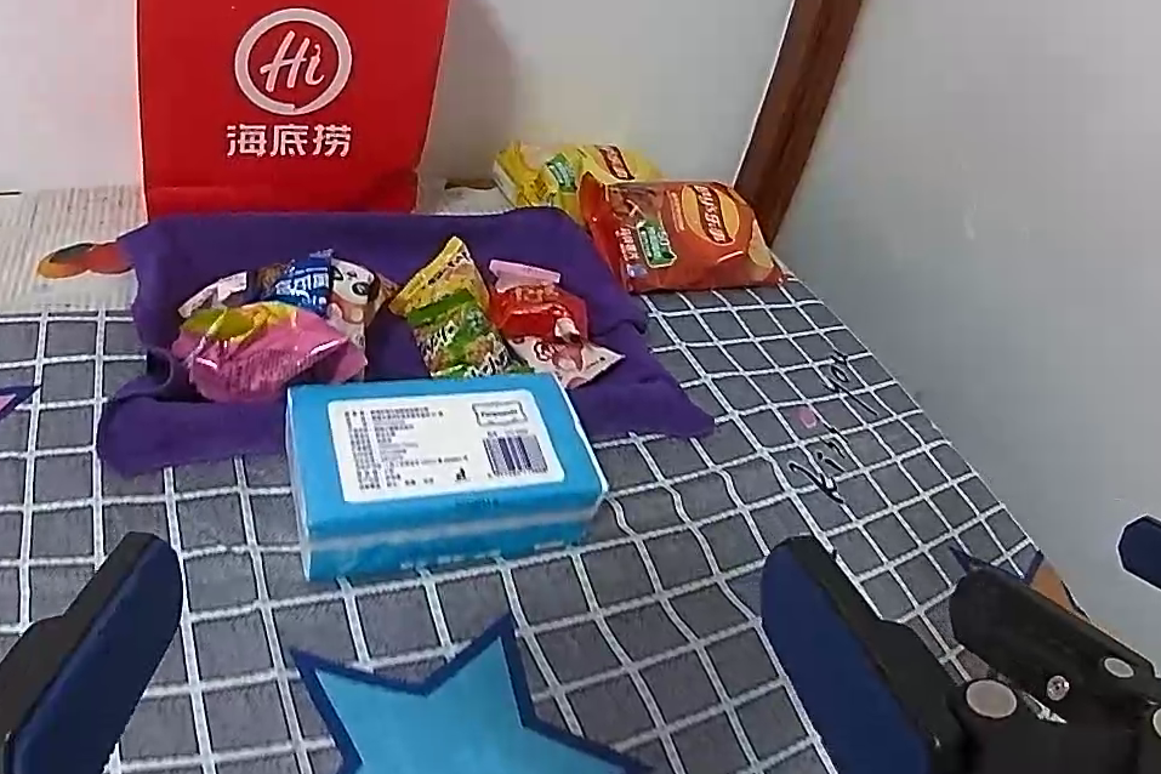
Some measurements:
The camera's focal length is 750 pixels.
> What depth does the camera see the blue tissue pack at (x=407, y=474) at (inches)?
14.1 inches or so.
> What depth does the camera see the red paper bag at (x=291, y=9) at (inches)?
18.5 inches or so.
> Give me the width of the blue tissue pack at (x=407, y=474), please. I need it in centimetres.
About 9.7 centimetres.
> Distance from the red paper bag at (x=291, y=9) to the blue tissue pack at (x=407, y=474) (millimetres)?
Looks like 328 millimetres.
